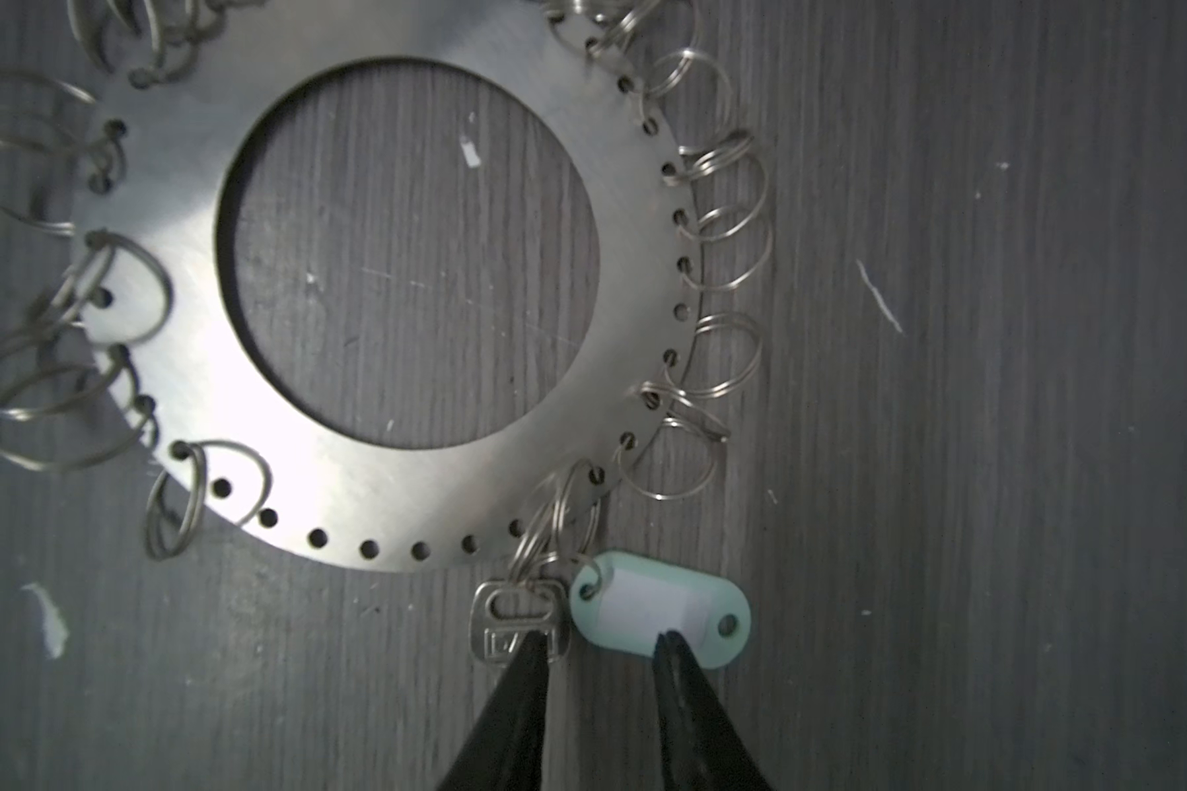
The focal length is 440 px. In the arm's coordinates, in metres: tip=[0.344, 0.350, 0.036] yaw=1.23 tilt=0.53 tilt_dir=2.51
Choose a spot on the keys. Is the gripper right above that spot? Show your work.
Keys: pixel (499, 642)
Spot straight below the gripper: (589, 616)
Offset right in the picture ~ -0.023 m
Offset up in the picture ~ -0.005 m
Picture right, in the arm's axes = (cos(yaw), sin(yaw)) = (cos(1.23), sin(1.23)) = (0.334, 0.942)
Picture up, in the arm's axes = (-sin(yaw), cos(yaw)) = (-0.942, 0.334)
Move = offset right * picture right + offset up * picture up = -0.023 * (0.334, 0.942) + (-0.005) * (-0.942, 0.334) = (-0.003, -0.023) m
Goal = tip + move = (0.344, 0.350) + (-0.003, -0.023) = (0.341, 0.327) m
Distance to move = sqrt((-0.003)**2 + (-0.023)**2) = 0.023 m
Lined up (within 0.02 m)? 0.023 >= 0.02, so no
